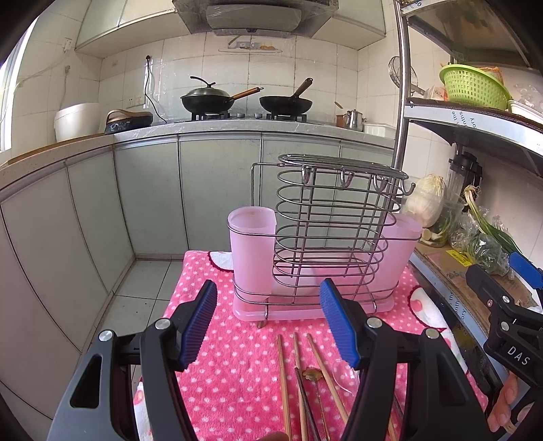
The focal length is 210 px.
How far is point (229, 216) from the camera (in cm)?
25.5
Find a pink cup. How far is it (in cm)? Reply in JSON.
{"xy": [251, 251], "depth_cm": 24.9}
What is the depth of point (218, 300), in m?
0.340
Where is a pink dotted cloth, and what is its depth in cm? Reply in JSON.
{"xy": [230, 389], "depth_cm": 20.2}
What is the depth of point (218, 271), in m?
0.398
